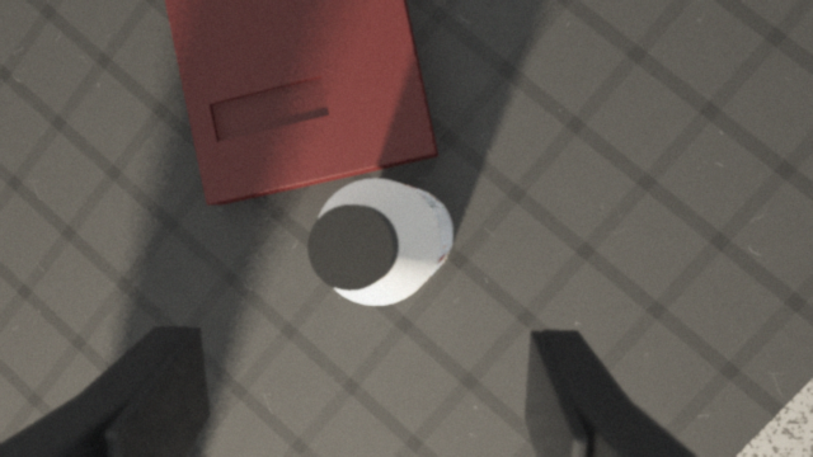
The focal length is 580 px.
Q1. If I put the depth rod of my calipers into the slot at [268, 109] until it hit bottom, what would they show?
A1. about 0.3cm

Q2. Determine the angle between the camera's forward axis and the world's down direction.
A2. about 9 deg

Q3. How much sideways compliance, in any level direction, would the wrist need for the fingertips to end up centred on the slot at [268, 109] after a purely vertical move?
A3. about 13.5cm

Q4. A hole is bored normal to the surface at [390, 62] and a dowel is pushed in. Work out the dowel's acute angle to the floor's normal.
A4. about 0 deg

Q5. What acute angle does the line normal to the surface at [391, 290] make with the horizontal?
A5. about 25 deg

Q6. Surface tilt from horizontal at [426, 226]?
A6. about 65 deg

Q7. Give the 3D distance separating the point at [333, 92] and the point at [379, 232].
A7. about 15.0cm

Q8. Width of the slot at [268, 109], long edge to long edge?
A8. about 2.2cm

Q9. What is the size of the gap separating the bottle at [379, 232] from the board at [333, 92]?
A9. about 1.3cm

